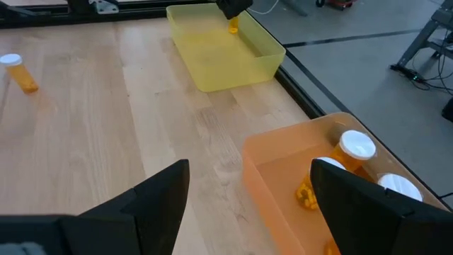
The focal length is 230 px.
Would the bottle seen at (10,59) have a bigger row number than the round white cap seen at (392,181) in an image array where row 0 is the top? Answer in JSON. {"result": "no"}
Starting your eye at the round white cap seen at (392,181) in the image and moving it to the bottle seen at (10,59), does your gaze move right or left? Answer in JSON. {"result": "left"}
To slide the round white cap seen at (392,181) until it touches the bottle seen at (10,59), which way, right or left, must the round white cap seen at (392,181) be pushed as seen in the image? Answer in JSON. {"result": "left"}
